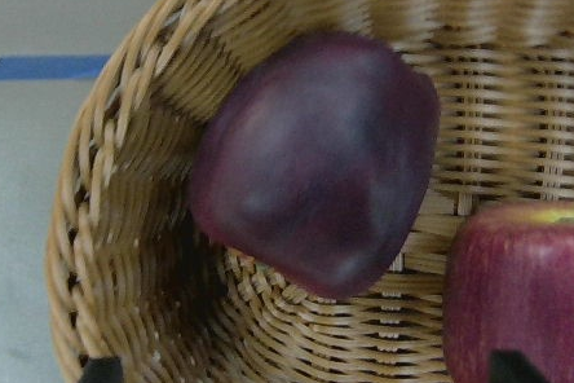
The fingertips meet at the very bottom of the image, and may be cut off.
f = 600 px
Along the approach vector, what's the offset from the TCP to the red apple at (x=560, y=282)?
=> 0.032 m
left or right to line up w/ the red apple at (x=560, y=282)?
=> Right
